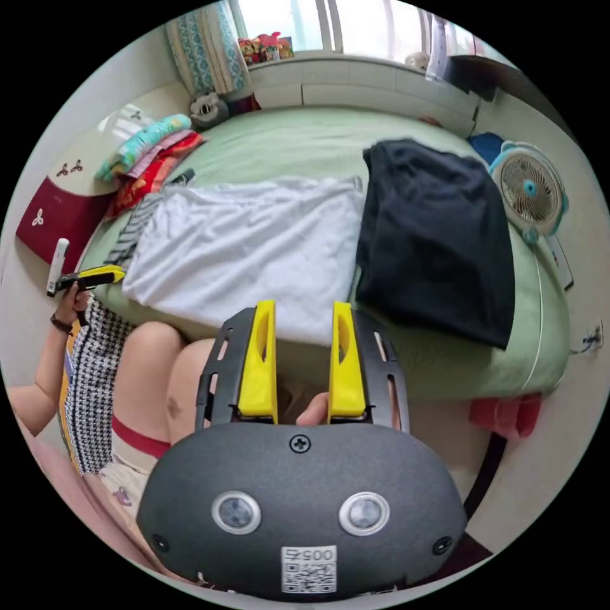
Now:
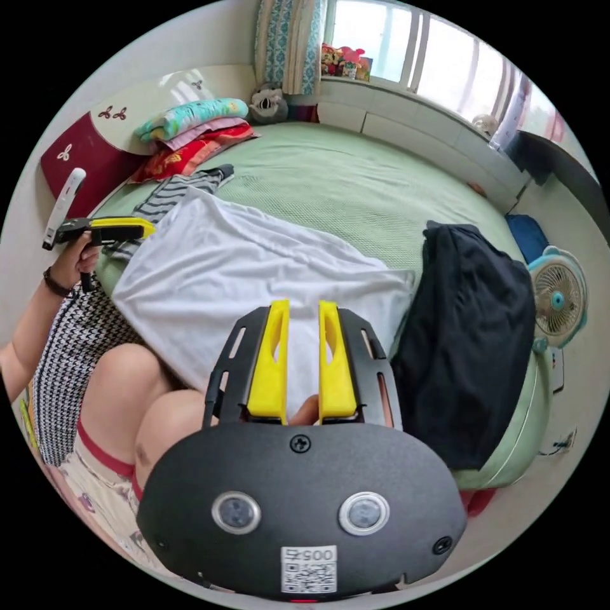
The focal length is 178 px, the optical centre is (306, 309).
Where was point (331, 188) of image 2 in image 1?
[281, 155]
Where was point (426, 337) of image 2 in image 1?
[375, 216]
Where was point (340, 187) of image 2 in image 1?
[289, 152]
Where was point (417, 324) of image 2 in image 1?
[368, 213]
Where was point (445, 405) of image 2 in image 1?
[404, 249]
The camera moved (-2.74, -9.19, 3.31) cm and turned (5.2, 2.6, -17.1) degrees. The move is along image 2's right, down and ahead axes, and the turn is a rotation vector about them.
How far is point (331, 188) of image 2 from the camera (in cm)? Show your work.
Same point in image 1: (281, 155)
Lens distortion: too large to triangulate
Estimated depth ~ 40.6 cm
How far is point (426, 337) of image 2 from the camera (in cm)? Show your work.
Same point in image 1: (375, 216)
Lens distortion: too large to triangulate
Estimated depth ~ 15.8 cm
